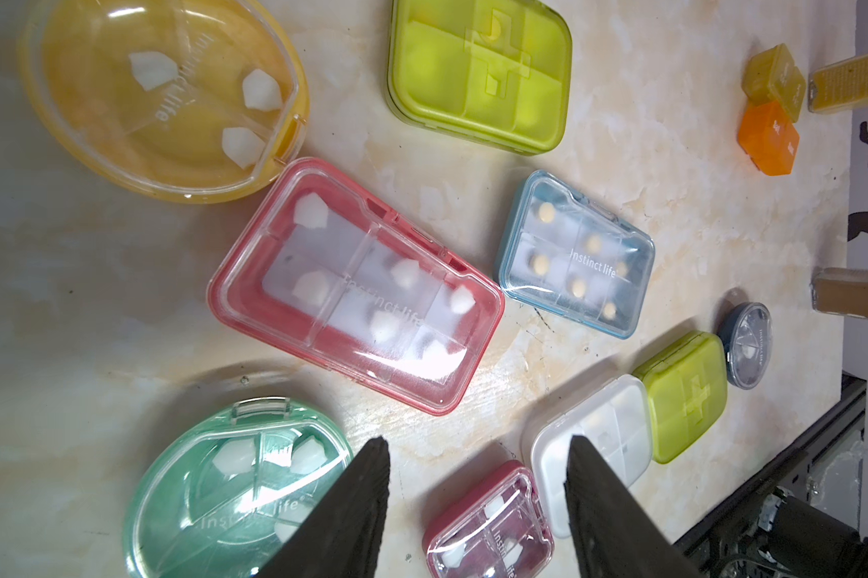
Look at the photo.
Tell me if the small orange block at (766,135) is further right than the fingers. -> yes
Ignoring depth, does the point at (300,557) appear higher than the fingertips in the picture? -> No.
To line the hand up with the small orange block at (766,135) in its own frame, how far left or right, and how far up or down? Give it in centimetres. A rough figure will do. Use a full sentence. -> The in-plane displacement from the gripper axis to the small orange block at (766,135) amounts to 26 centimeters right and 5 centimeters up.
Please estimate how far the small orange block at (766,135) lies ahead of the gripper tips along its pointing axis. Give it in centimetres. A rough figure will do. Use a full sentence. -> The forward offset of the small orange block at (766,135) from the gripper's fingertips along the approach axis is 25 centimeters.
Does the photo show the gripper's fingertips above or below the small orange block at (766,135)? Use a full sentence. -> In the photo, the gripper's fingertips are below the small orange block at (766,135).
